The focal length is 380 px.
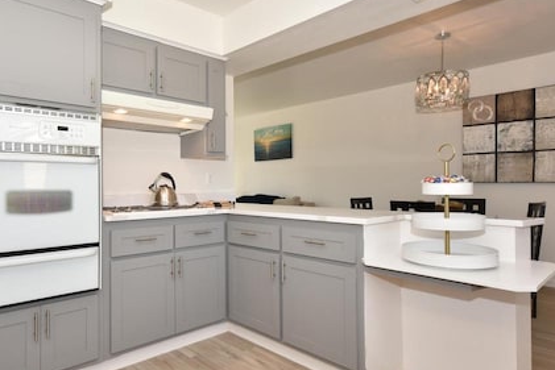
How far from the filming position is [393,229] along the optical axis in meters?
2.44

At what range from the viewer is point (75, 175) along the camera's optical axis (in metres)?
2.08

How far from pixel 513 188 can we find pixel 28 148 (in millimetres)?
5015

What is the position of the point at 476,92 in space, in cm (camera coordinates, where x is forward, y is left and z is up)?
(501, -240, 114)

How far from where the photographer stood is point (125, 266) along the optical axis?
2345 mm

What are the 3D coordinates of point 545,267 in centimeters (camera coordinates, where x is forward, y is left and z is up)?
(195, -122, -38)

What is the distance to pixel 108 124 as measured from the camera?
2.76 metres

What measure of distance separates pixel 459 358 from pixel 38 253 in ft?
7.78

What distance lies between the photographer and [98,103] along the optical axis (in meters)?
2.19

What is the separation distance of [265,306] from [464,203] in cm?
250

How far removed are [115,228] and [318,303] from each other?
135 cm

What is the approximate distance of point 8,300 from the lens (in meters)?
1.82

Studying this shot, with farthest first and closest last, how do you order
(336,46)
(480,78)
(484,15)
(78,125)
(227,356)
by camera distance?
(480,78) → (336,46) → (484,15) → (227,356) → (78,125)

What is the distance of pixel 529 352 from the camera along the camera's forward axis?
2.21 metres

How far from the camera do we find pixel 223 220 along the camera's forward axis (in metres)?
2.95

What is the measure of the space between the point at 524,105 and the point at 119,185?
4.48 m

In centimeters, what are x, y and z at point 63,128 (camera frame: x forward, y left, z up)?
(201, 121, 32)

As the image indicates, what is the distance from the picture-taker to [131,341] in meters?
2.36

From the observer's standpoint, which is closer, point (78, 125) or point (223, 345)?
point (78, 125)

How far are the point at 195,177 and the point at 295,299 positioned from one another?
149 cm

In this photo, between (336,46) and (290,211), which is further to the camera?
(336,46)

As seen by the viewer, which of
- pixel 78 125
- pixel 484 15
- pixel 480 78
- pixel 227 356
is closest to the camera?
pixel 78 125

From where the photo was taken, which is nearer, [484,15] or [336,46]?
[484,15]
